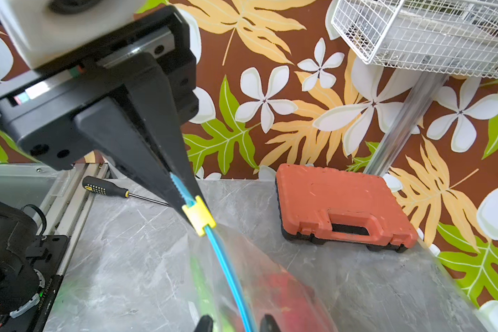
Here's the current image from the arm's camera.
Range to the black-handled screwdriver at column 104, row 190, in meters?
0.504

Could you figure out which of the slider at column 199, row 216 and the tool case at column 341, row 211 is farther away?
tool case

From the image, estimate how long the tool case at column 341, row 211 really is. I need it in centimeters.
27.0

